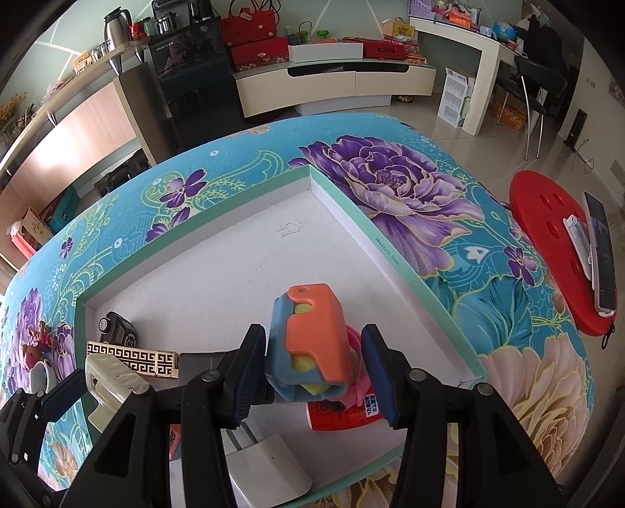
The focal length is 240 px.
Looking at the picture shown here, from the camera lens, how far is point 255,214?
22.5cm

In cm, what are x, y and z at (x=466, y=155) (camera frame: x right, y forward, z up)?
(86.6, 101.9, 62.9)

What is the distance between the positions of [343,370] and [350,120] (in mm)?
354

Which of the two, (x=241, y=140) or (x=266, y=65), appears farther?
(x=266, y=65)

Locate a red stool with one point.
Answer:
[563,250]

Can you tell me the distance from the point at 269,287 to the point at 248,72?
1.263 m

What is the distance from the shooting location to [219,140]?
30.3cm

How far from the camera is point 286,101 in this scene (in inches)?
40.55

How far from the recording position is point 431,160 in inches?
10.19

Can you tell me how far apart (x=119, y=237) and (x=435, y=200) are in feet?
1.233

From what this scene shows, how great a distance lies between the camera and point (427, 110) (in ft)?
4.244

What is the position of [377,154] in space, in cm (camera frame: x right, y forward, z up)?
(8.1, 26.1, 13.9)

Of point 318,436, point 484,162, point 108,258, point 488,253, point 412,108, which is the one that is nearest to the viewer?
point 318,436

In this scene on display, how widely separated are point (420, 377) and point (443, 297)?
116 millimetres

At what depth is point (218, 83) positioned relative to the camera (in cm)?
79.8

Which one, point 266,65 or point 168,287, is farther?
point 266,65

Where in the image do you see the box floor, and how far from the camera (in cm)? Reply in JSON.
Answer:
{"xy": [242, 254], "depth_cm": 20.4}

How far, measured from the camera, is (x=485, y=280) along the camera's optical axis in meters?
0.169

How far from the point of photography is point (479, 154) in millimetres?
1036
